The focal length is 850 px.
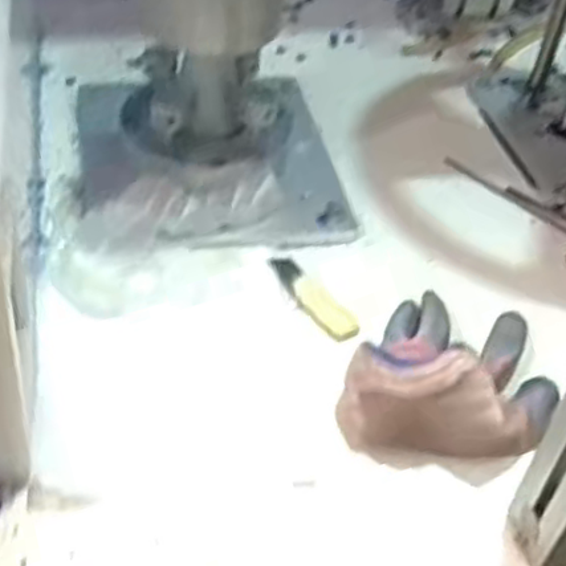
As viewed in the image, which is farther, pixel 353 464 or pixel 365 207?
pixel 365 207

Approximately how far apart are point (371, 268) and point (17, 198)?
0.28 m

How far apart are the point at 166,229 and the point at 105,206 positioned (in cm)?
5.2

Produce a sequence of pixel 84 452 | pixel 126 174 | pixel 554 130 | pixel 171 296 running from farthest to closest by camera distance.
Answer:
pixel 554 130
pixel 126 174
pixel 171 296
pixel 84 452

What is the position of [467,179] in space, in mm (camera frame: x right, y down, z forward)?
(155, -88, 733)

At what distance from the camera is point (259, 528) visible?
1.608 ft

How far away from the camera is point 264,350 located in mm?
582

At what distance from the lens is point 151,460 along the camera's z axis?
1.667 ft

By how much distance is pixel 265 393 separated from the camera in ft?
1.83

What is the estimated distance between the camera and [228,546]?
48.0 centimetres

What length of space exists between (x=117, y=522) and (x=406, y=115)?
1.604 ft

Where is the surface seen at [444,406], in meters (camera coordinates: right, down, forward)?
(0.090, 0.069, 0.497)

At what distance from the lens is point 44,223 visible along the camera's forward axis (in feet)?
2.13

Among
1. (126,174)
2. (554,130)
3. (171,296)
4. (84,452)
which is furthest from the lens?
(554,130)

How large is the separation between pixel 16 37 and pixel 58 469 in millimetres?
515

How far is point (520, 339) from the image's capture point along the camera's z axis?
586mm

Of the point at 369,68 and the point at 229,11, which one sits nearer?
the point at 229,11

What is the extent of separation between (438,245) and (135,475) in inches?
12.39

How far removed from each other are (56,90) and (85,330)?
31.9 centimetres

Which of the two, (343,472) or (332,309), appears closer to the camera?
(343,472)

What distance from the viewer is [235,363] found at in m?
0.57

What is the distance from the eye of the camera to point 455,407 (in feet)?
1.63

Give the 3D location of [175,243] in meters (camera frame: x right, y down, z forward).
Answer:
(-0.078, -0.029, 0.618)
